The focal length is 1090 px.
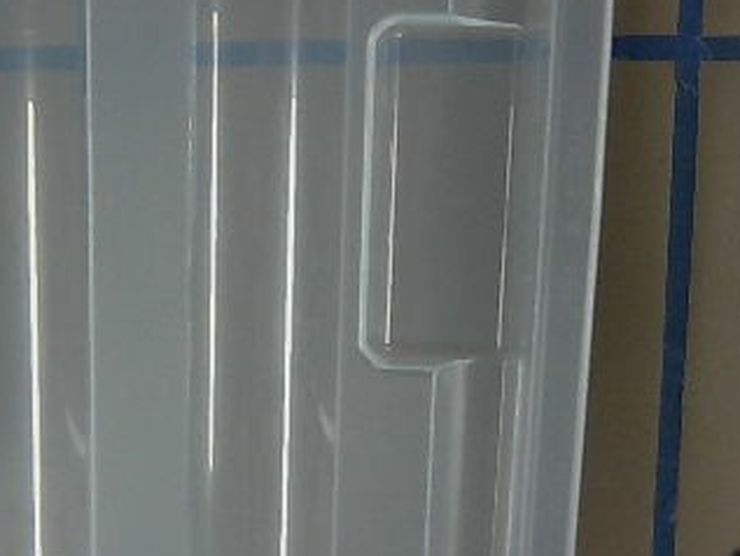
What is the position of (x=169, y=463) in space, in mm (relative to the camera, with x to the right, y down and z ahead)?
(-85, 78, 463)

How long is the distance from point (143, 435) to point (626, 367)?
208mm

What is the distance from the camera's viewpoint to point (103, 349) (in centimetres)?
44.8

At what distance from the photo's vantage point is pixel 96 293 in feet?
1.45

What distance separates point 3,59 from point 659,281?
285 mm

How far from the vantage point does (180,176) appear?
0.44 metres

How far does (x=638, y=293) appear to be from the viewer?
468 millimetres

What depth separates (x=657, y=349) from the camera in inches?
18.68

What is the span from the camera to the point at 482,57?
1.307 ft

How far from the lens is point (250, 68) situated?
1.402 ft

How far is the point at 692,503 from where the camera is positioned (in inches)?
19.41

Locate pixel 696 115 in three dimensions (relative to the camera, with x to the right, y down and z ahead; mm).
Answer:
(134, -67, 450)

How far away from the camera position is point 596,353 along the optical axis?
475 millimetres

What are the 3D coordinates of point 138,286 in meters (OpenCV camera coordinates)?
(-0.095, 0.003, 0.445)
